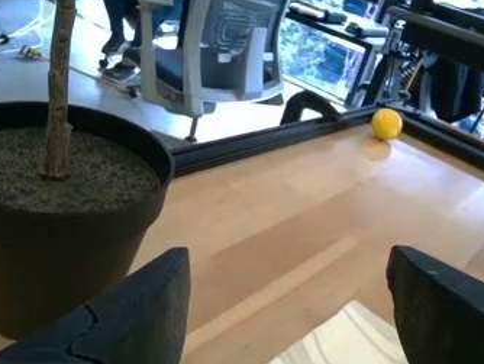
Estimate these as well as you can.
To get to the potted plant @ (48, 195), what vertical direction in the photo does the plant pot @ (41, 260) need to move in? Up.
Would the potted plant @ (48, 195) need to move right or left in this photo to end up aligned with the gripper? Right.
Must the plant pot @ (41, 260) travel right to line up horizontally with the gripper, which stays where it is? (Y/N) Y.
